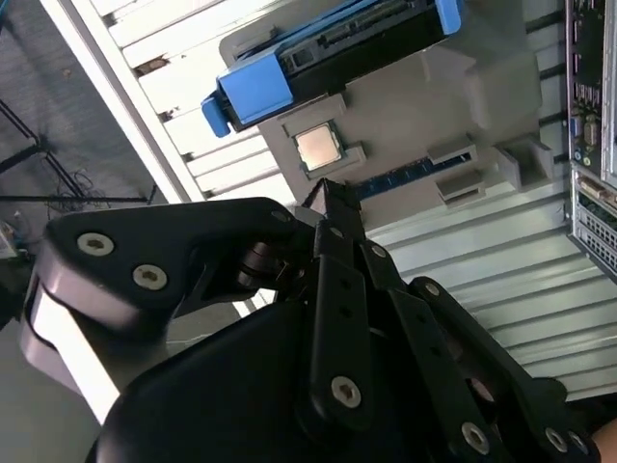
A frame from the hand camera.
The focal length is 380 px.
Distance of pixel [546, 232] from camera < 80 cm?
yes
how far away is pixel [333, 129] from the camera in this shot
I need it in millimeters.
322 mm, roughly.
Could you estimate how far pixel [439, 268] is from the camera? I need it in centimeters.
40.9 cm or so.
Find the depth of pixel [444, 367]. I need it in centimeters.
I'd estimate 8.1 cm.
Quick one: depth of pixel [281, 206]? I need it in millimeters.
Approximately 118 mm.
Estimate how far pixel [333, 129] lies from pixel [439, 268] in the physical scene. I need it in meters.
Straight line: 0.194 m.
